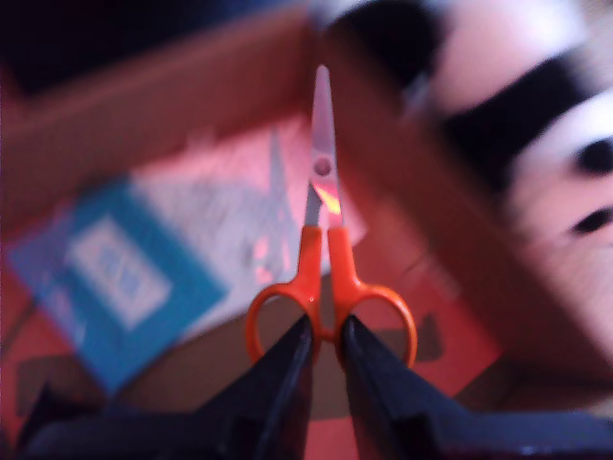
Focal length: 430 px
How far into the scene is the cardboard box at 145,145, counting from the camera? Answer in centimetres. 19.8 centimetres
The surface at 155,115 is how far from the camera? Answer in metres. 0.183 metres
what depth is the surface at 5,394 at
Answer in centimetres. 17.3 centimetres
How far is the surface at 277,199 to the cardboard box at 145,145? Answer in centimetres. 6.7 centimetres
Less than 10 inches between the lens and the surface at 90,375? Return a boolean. True
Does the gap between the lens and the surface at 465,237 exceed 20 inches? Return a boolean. False
